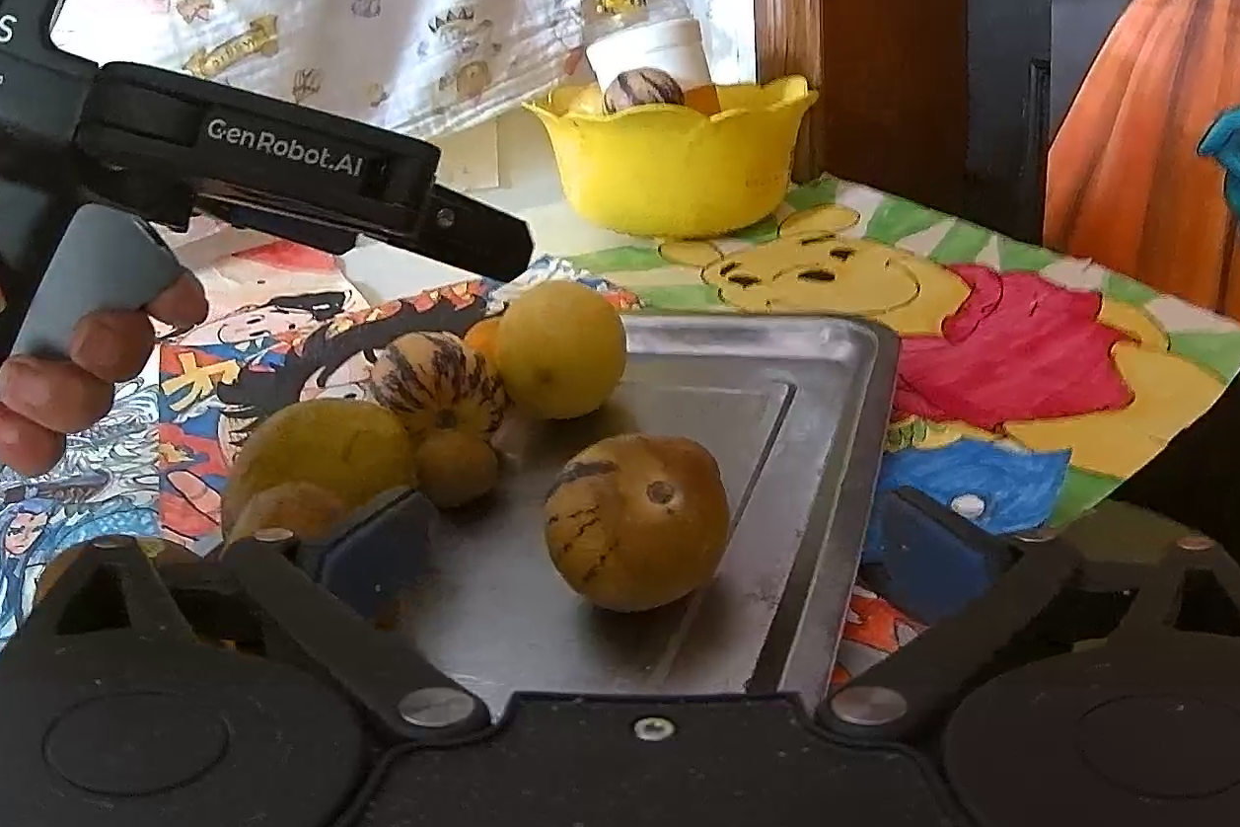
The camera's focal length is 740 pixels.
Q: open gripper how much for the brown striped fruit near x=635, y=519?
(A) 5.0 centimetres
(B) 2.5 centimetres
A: A
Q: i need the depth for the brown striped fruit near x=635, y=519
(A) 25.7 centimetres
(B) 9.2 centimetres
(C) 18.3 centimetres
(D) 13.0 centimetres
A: C
